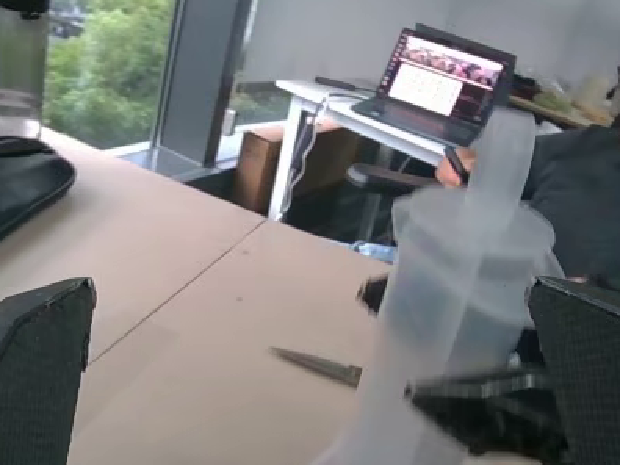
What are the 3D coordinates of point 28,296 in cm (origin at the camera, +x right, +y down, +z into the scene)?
(-3.9, 0.9, 8.4)

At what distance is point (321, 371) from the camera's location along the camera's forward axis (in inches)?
19.43

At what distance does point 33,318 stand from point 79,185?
0.670 meters

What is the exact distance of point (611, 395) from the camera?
82 millimetres

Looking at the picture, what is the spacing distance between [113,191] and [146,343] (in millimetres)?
302

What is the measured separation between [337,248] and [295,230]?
0.055 meters

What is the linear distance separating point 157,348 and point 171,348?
1.1 cm

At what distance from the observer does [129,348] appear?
0.448 meters

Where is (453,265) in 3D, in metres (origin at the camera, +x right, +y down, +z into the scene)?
(0.041, 0.010, 0.184)

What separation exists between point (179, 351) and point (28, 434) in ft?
1.319

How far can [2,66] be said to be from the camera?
2.231ft

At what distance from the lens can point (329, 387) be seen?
47.7 centimetres

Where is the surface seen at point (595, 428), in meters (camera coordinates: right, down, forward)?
(0.039, 0.027, 0.086)

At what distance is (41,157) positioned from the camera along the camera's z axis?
674 mm

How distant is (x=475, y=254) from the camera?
0.593ft

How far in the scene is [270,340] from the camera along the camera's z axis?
0.511m

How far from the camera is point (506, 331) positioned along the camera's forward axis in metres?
0.186

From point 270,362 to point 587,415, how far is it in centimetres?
40.8
